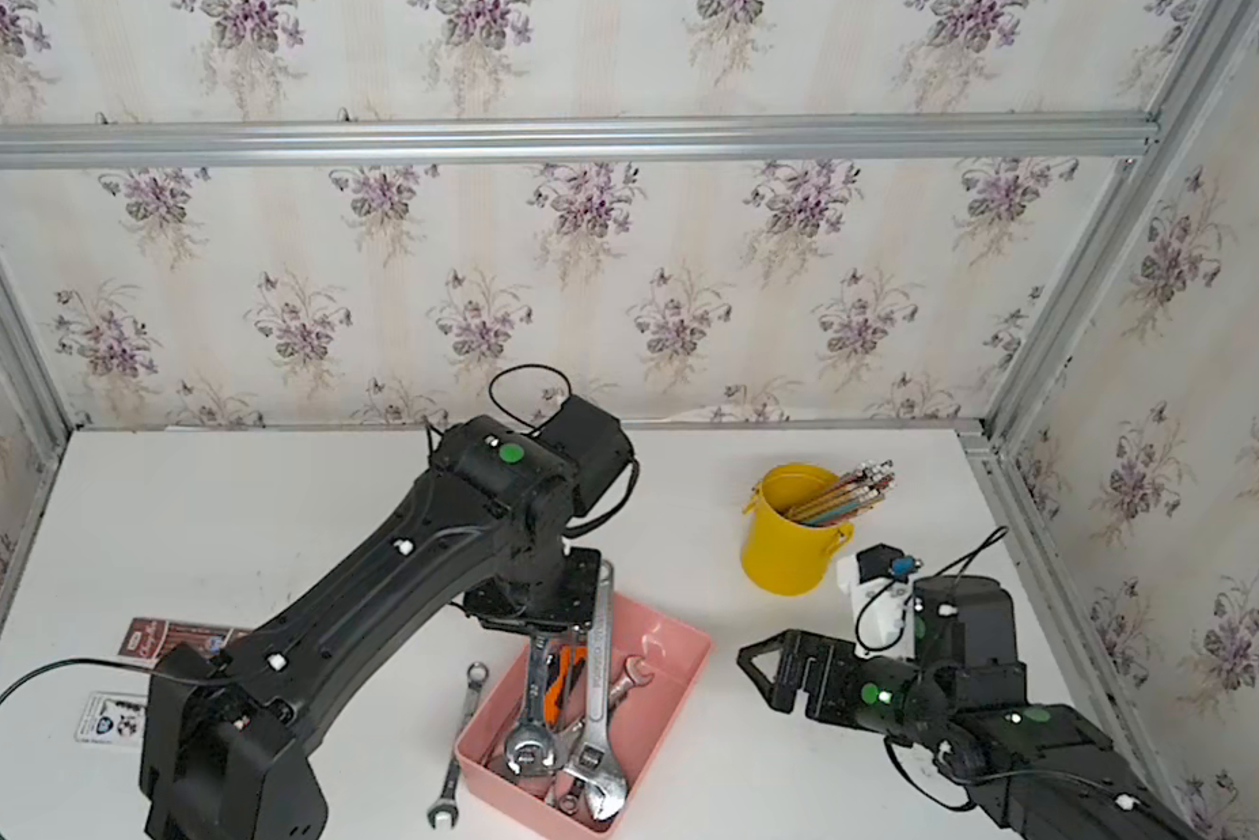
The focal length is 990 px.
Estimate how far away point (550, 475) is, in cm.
59.9
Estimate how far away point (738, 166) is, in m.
1.027
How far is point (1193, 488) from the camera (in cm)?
97.6
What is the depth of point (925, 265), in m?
1.109
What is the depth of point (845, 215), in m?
1.069
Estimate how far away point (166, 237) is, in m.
1.066
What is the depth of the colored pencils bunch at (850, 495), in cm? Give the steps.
Endpoints: (806, 522), (894, 468)
True span ≈ 9.9 cm
Span in the image = √((894 - 806)² + (522 - 468)²) = 103 px
Distance from the camera = focal length × true span / span in the image = 990 × 9.9 / 103 = 95.2 cm
